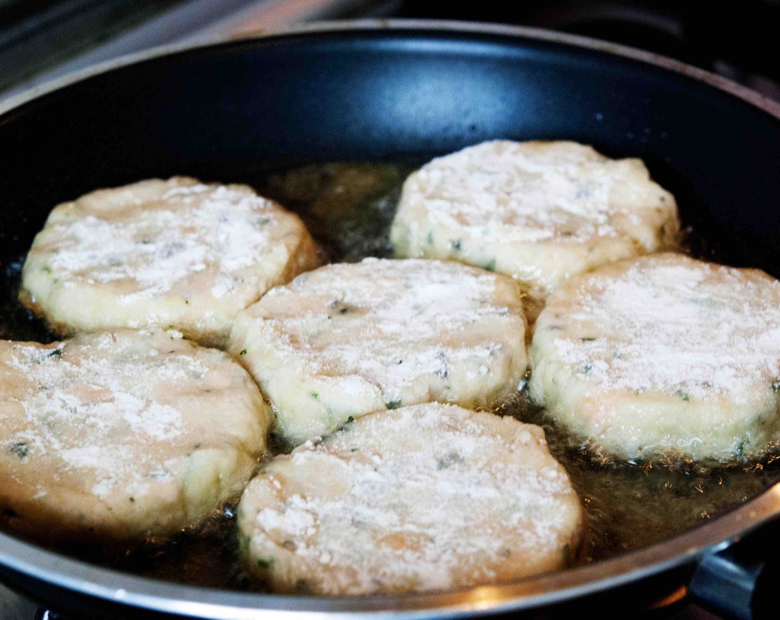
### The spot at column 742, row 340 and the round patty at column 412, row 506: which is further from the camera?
the spot at column 742, row 340

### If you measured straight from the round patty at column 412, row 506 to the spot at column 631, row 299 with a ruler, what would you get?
10.3 centimetres

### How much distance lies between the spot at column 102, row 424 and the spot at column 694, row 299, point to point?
16.8 centimetres

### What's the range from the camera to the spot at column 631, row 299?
34.7 centimetres

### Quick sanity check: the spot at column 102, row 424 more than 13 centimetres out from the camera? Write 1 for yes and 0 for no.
1

